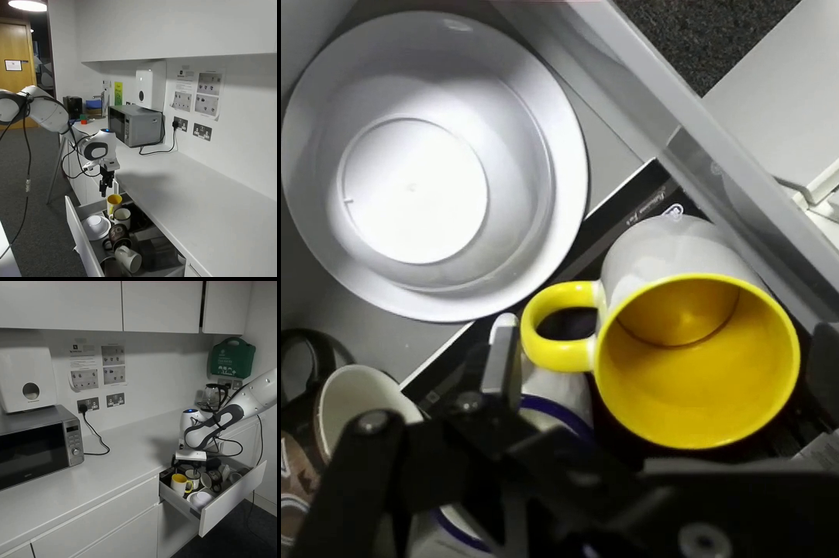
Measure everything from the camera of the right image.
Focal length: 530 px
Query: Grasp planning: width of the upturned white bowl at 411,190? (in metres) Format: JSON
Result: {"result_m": 0.167}
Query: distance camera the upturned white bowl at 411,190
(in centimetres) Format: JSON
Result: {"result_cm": 24.9}
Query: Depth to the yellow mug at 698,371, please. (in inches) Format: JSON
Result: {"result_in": 10.8}
